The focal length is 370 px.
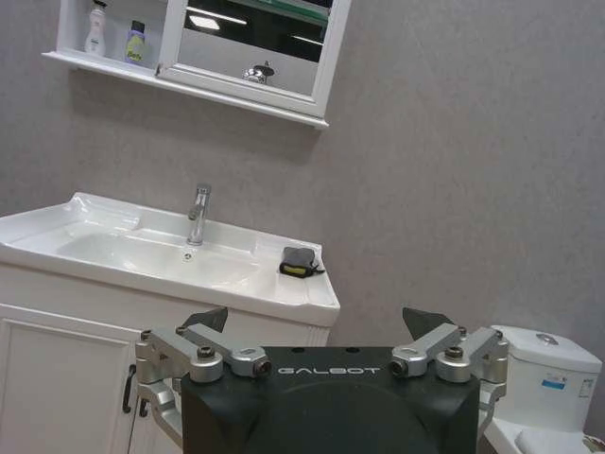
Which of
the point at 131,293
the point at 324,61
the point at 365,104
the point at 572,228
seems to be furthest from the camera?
the point at 572,228

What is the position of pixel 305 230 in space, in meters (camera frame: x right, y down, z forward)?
(0.030, 0.001, 1.227)

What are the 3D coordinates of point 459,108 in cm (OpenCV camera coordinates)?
(52.6, -39.3, 117.4)

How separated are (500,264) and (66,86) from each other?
152.8 centimetres

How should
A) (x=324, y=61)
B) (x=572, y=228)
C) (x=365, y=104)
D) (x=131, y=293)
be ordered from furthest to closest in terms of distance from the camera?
(x=572, y=228)
(x=365, y=104)
(x=324, y=61)
(x=131, y=293)

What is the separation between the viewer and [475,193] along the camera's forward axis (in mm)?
1232

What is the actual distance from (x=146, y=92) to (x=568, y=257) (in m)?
1.530

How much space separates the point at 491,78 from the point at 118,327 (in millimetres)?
1277

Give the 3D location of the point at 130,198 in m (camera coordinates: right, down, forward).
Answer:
(-0.529, -0.102, 1.171)

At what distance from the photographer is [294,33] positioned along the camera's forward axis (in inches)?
40.19

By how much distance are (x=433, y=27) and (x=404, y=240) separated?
0.675m

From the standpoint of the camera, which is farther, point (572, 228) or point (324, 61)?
point (572, 228)

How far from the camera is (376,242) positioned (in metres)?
1.249

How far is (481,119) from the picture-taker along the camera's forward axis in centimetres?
118.5

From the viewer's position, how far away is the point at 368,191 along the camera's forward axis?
3.974 feet

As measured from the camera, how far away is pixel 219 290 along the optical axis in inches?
30.00

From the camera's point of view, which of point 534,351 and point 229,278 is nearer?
point 229,278

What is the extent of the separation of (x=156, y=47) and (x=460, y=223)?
112.0cm

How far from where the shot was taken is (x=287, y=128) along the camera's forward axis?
45.50 inches

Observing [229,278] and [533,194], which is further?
[533,194]

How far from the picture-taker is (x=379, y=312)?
1.301 metres

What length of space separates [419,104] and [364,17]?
1.024 feet

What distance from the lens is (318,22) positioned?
3.332 ft
